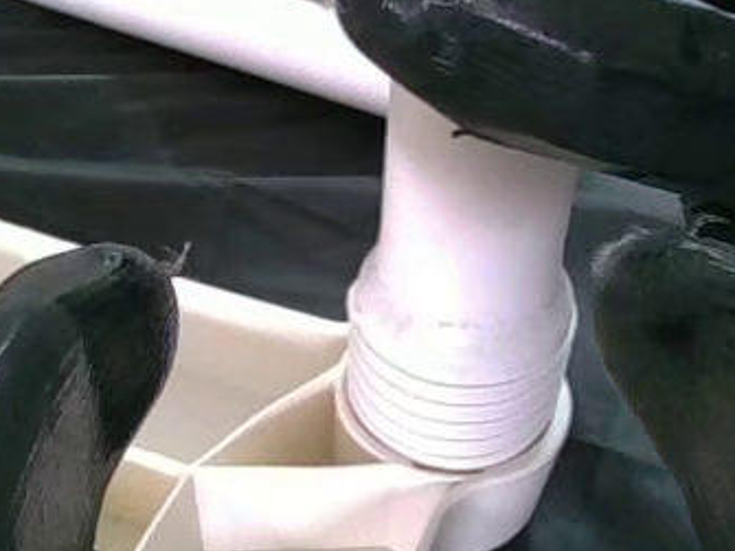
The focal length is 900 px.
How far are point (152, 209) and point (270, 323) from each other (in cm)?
10.4

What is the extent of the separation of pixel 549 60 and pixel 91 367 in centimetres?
7.0

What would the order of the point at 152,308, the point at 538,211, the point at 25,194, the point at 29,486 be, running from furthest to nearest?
1. the point at 25,194
2. the point at 538,211
3. the point at 152,308
4. the point at 29,486

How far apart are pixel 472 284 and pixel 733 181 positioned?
63 millimetres

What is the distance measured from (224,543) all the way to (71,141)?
0.708 ft

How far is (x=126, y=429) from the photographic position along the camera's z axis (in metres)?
0.092

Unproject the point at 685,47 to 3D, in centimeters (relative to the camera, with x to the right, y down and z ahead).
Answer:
(4.1, -2.9, 11.7)

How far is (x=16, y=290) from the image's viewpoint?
0.079m

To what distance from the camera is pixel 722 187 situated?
13.4cm

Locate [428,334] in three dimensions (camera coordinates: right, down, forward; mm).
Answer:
(13, 13, 193)

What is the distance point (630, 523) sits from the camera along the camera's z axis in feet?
0.826

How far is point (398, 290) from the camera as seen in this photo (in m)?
0.194

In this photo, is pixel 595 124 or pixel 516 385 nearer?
pixel 595 124

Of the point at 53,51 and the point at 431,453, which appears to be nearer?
the point at 431,453

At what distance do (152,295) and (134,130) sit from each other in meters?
0.298

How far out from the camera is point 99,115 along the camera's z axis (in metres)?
0.382

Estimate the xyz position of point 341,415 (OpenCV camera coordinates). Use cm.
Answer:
(-0.7, 3.4, 22.1)

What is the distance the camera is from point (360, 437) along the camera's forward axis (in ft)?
0.718

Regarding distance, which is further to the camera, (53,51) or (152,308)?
(53,51)

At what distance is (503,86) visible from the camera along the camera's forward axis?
4.64 inches

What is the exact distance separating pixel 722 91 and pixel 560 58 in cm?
2.3

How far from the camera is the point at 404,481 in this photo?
8.46 inches

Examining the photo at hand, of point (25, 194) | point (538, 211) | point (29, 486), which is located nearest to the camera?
point (29, 486)
